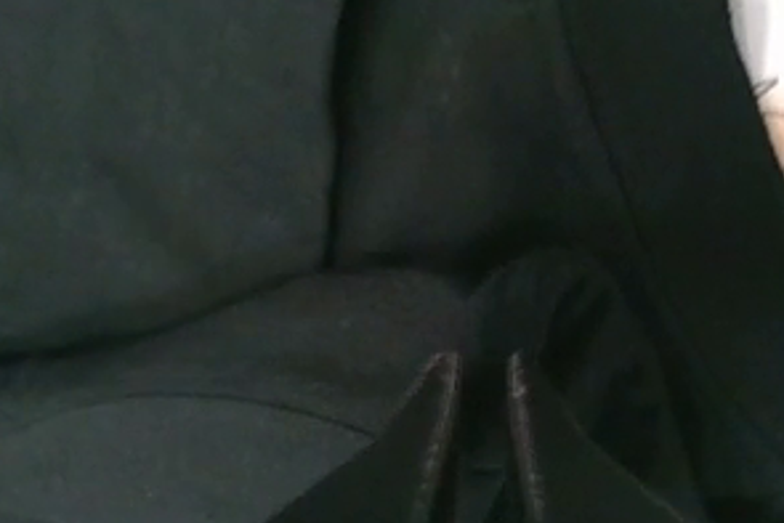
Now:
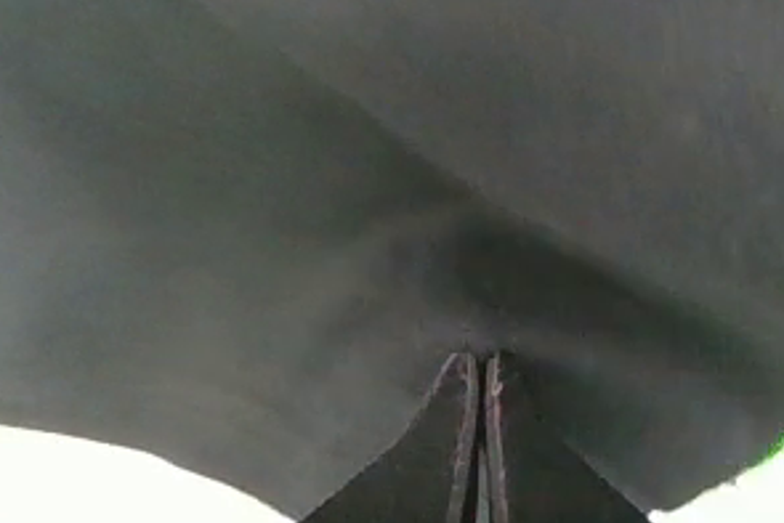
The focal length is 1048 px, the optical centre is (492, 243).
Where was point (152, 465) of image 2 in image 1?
out of view
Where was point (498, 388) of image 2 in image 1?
on the gripper
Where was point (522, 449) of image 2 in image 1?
on the gripper
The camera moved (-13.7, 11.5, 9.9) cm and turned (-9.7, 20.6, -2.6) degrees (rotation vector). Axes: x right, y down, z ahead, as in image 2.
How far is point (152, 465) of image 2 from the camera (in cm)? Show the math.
Match in image 1: out of view, so can't triangulate
Estimated depth ≈ 20.8 cm
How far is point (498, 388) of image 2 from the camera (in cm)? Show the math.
Match in image 1: it moves with the camera, so can't triangulate
Estimated depth ≈ 12.8 cm
